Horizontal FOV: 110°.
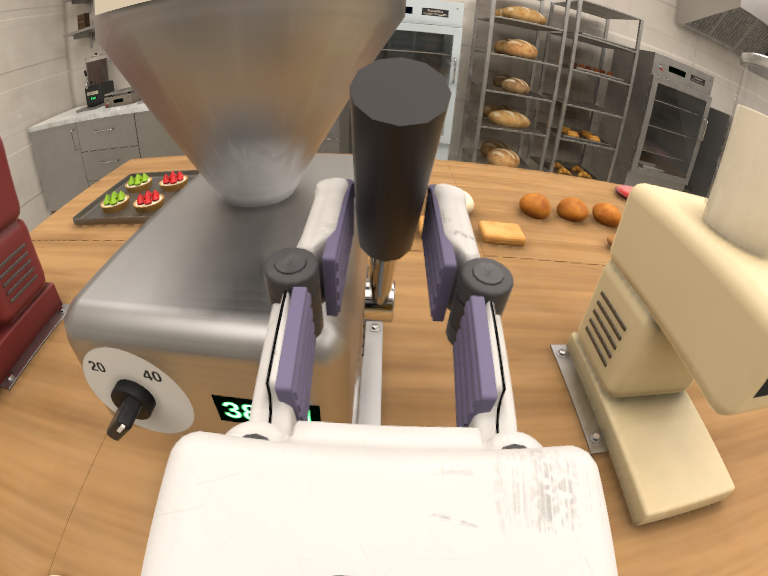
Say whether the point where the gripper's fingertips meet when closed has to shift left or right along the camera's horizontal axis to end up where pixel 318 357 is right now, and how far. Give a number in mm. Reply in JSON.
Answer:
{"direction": "left", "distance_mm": 32}

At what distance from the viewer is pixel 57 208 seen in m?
2.650

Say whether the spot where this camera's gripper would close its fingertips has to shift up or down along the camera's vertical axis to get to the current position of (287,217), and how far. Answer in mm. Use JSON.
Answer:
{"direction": "up", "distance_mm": 31}

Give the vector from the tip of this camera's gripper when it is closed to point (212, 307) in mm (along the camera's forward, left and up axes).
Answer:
(53, 88, -29)

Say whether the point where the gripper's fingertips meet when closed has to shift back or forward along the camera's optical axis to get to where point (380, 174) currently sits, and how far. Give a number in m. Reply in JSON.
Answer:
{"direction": "back", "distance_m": 0.024}

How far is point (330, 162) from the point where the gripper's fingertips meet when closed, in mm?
269

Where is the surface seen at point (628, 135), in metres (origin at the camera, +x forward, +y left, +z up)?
(2.434, -1.819, 1.134)

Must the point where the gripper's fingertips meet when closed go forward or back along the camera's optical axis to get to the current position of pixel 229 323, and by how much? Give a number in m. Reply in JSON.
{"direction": "forward", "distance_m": 0.047}

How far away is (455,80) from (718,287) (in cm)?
232.0

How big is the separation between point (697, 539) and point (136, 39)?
0.628 m

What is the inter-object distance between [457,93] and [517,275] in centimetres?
265.9

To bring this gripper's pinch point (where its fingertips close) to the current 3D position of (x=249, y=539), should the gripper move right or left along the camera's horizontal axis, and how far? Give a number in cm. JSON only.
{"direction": "left", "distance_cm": 2.0}

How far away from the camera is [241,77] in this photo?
0.180m

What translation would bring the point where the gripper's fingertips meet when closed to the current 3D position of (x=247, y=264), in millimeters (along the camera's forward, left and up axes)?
(86, 80, -5)

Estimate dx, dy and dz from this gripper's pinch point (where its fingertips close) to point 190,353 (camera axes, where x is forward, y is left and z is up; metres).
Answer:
(0.045, 0.098, -0.051)

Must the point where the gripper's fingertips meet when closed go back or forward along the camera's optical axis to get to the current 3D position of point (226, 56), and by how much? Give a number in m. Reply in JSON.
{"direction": "forward", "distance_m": 0.031}

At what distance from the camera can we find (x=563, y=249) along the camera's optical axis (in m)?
0.769

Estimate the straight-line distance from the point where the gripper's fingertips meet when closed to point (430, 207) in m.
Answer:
0.017

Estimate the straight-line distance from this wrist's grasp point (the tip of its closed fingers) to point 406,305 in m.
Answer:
0.457

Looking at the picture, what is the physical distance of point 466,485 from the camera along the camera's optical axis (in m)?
0.051
